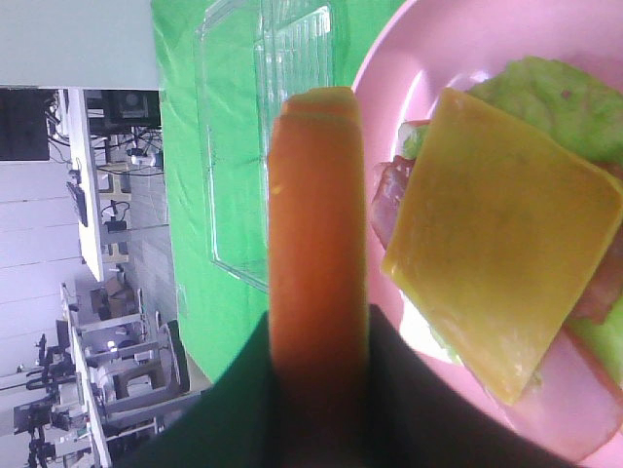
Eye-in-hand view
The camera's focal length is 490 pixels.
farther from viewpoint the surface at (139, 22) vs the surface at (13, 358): The surface at (13, 358)
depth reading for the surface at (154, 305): 428.2 cm
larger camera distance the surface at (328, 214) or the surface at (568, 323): The surface at (568, 323)
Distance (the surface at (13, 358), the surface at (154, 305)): 153.6 cm
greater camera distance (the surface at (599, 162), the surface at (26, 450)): The surface at (26, 450)
